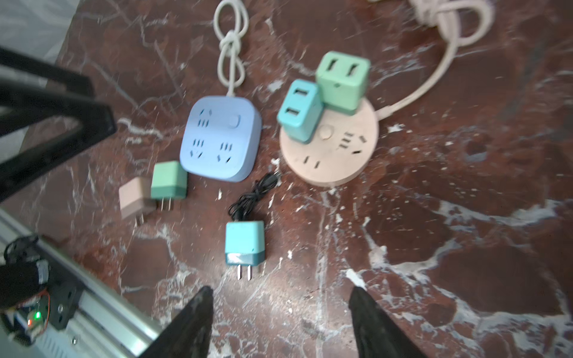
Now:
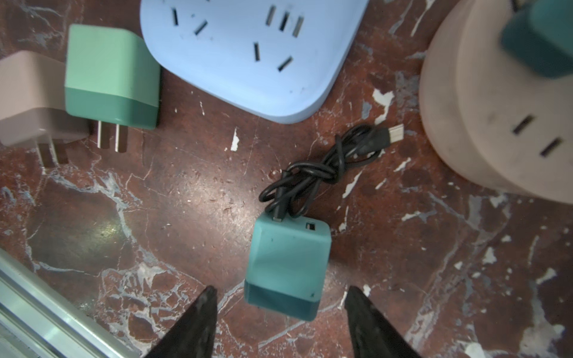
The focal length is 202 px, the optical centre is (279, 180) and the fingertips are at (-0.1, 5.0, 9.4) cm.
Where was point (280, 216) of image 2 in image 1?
[237, 219]
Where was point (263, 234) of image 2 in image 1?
[229, 228]
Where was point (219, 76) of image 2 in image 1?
[207, 169]
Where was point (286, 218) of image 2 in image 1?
[240, 220]
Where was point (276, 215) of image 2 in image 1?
[235, 219]
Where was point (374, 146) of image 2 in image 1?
[270, 180]
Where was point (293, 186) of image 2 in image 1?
[240, 204]
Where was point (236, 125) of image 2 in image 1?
[219, 187]
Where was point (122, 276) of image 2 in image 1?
[168, 283]
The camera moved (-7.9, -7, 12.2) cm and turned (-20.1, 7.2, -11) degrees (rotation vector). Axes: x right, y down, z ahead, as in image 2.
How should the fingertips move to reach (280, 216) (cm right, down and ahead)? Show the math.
Match in image 1: (237, 219)
Lens distortion: small
Without the rotation = (237, 219) rotated by (20.1, -7.2, 11) degrees = (209, 136)
Disparity in y = 136 - 216 = -80 px
Pixels from centre = 136 - 180 = -44 px
Depth = (focal length * move down - pixels from centre * move ahead) / disparity = (202 * (-7) - (-44) * 12.2) / (-80) = (-1414 - (-536.8)) / (-80) = -877.2 / (-80) = 11.0 cm
Right of the camera ≈ 0.1 cm
Down from the camera ≈ 1.8 cm
From the fingertips = (right, down, depth) - fingertips = (0.1, 1.8, 11.0) - (-0.1, 5.0, 9.4) = (0.2, -3.2, 1.6) cm
Between the fingers? no
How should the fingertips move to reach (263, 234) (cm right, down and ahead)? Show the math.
Match in image 1: (229, 228)
Lens distortion: small
Without the rotation = (229, 228) rotated by (20.1, -7.2, 11) degrees = (200, 144)
Disparity in y = 144 - 234 = -90 px
Pixels from centre = 144 - 180 = -36 px
Depth = (focal length * move down - pixels from centre * move ahead) / disparity = (202 * (-7) - (-36) * 12.2) / (-90) = (-1414 - (-439.2)) / (-90) = -974.8 / (-90) = 10.8 cm
Right of the camera ≈ -0.8 cm
Down from the camera ≈ 2.7 cm
From the fingertips = (right, down, depth) - fingertips = (-0.8, 2.7, 10.8) - (-0.1, 5.0, 9.4) = (-0.7, -2.3, 1.4) cm
Between the fingers? no
